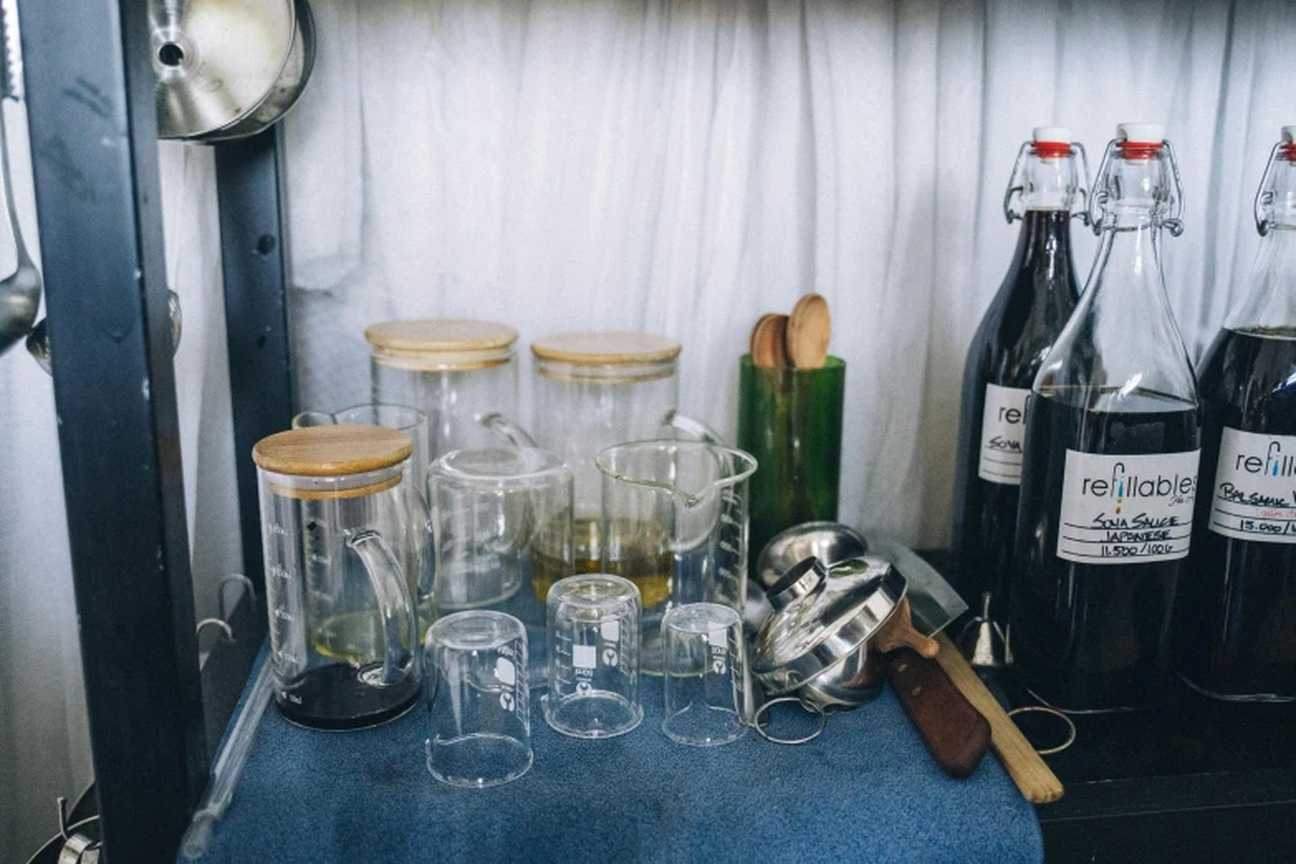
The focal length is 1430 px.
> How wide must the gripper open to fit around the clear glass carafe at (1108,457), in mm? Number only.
85
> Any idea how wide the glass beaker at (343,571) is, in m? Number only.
0.084
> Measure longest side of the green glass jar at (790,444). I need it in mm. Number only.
126
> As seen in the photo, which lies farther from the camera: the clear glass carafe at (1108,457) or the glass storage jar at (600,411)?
glass storage jar
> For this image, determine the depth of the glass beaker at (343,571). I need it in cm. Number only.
76.2
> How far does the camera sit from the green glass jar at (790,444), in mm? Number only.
879
